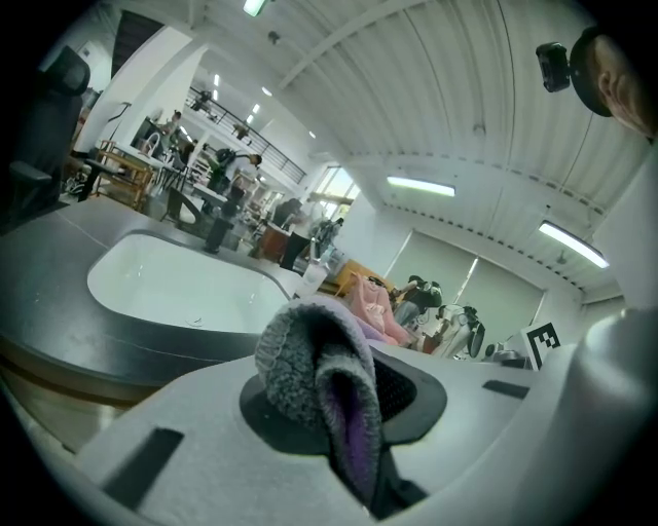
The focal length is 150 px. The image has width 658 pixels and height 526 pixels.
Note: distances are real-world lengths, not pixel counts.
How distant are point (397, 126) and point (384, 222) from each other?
113.08 inches

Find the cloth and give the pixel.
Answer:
(320,382)

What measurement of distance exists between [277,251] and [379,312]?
2.00 m

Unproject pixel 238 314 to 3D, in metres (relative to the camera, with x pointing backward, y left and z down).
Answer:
(-0.261, 0.185, 0.100)

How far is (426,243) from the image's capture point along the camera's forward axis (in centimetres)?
369.9

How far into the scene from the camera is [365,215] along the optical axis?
15.826ft

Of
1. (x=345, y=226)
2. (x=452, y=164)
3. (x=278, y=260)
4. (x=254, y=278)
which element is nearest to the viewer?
(x=254, y=278)

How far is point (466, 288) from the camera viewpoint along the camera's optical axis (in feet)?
9.42

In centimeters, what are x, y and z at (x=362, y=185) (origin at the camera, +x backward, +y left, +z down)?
(-366.6, -69.2, -195.5)

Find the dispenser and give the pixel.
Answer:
(314, 273)

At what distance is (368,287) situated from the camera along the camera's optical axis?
1820mm

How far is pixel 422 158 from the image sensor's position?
196.2 centimetres

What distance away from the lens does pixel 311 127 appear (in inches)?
90.10

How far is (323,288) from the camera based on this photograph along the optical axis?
3.61 m

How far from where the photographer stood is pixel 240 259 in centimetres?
49.3

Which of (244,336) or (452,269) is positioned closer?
(244,336)

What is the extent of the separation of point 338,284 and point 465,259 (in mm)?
3276

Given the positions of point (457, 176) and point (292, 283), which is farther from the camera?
point (457, 176)

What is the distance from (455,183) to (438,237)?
1.69 metres
